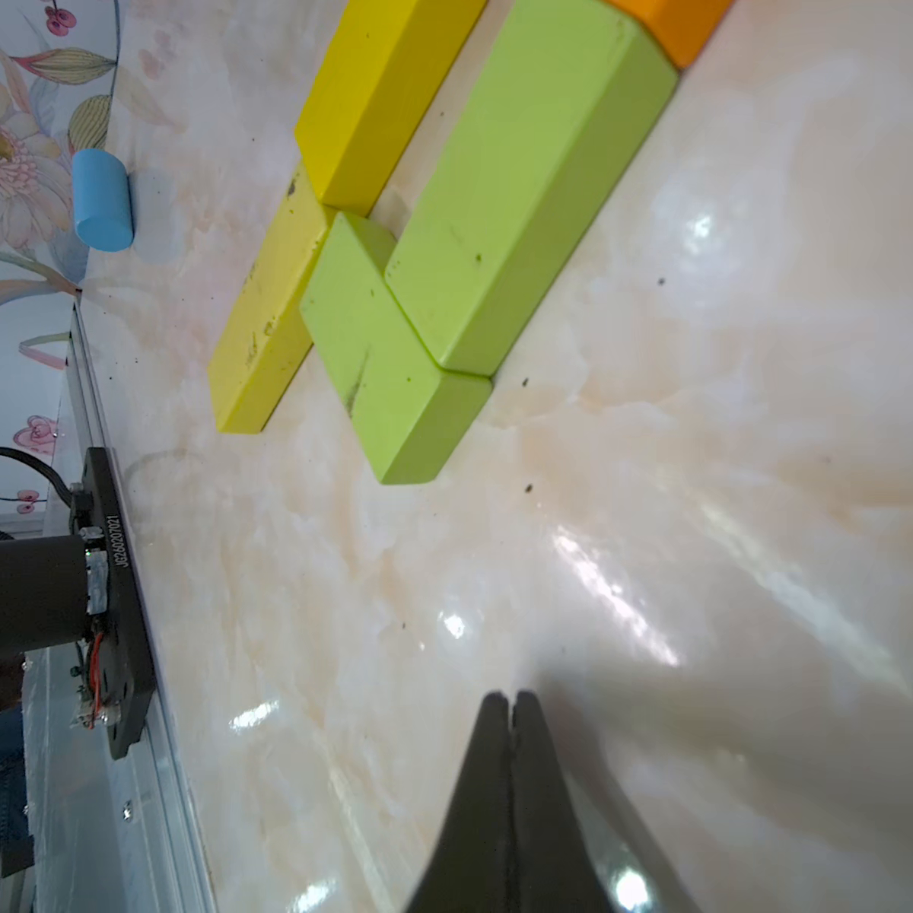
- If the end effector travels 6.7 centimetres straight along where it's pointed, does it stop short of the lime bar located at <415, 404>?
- No
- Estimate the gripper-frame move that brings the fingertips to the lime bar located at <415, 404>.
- 2.3 centimetres to the left, 4.7 centimetres up and 3.5 centimetres forward
